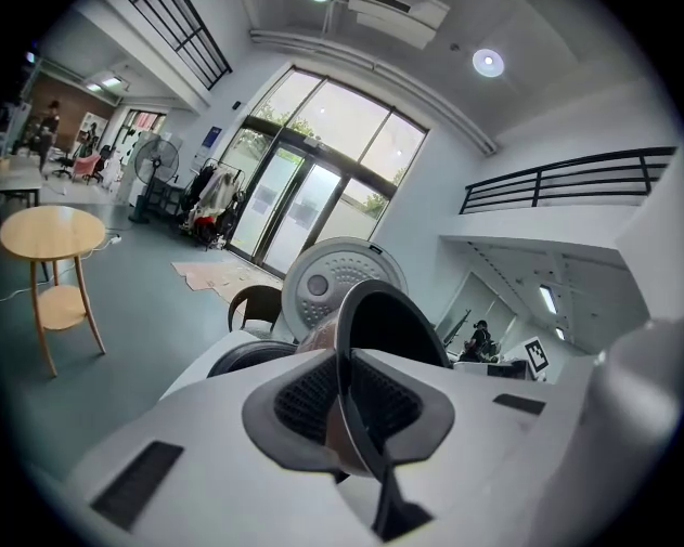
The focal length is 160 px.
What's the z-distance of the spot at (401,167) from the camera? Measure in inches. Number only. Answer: 153.0
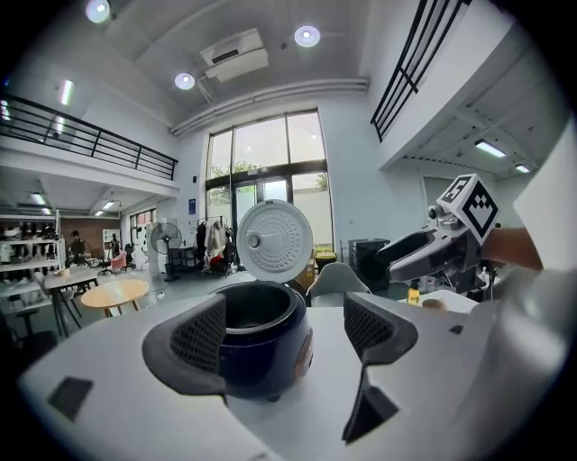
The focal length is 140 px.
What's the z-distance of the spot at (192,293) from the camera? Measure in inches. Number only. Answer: 115.6
